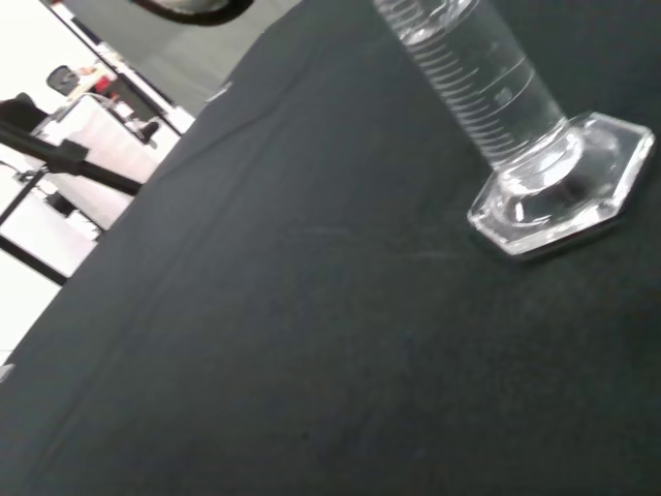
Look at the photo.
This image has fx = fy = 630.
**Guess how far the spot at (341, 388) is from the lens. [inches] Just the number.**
8.5

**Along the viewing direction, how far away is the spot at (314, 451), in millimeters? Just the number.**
203

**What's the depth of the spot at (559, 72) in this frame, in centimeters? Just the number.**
26.6

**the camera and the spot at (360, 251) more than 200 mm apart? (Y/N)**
Y.

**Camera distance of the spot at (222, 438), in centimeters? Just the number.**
24.4

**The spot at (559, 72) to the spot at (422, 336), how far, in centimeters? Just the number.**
13.5

